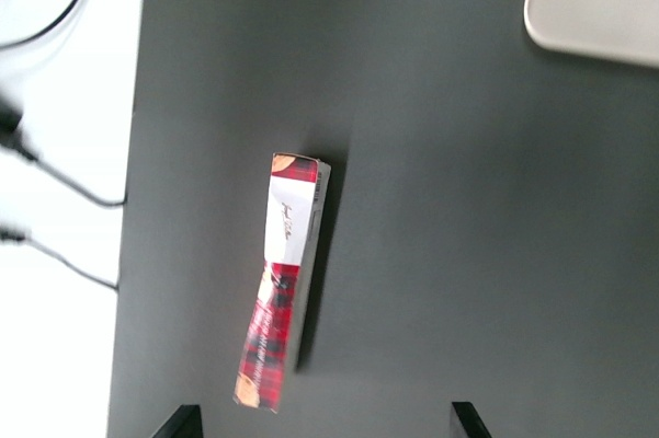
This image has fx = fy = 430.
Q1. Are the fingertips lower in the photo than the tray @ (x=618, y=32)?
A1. yes

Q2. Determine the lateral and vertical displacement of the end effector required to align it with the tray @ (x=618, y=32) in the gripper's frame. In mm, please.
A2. right by 252 mm, up by 226 mm

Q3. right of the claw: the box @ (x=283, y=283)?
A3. no

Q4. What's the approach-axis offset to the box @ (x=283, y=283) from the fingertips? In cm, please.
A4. 20.8 cm

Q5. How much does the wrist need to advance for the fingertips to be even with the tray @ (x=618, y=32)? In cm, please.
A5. 25.7 cm

